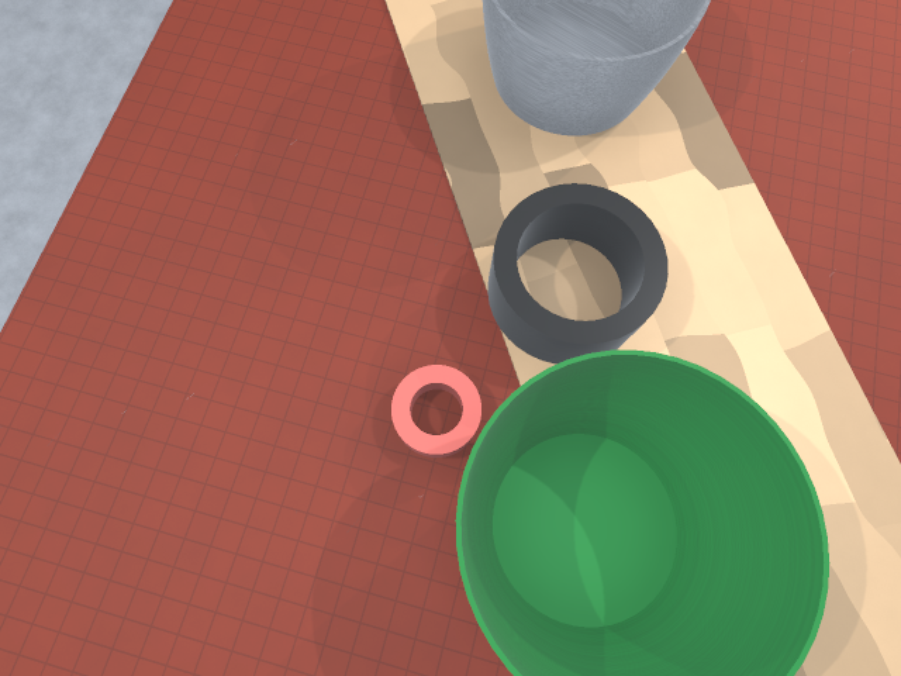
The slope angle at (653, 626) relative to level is 72 degrees.
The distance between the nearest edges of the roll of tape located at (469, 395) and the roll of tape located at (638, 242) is 0.040 m.
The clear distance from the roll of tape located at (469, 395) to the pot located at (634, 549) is 0.021 m.
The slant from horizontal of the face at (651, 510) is 0 degrees.
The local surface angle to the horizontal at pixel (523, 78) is 82 degrees.
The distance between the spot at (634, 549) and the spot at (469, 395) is 0.132 m.
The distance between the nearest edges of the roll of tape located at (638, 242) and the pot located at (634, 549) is 0.028 m.
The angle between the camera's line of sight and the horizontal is 73 degrees.
